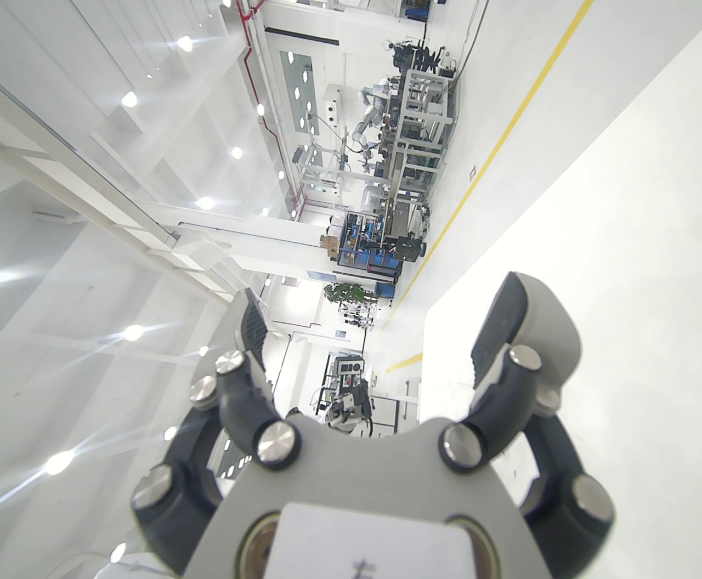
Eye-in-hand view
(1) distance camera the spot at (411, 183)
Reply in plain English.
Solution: It's about 422 centimetres away.
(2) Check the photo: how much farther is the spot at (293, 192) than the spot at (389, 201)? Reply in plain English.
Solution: Roughly 241 centimetres farther from the camera.
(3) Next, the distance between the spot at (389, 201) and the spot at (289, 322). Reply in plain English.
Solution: The distance is about 478 centimetres.
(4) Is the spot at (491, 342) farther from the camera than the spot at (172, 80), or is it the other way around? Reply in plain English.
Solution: My answer is the spot at (172, 80).
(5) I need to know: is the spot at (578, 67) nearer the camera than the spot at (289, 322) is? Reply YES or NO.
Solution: YES.
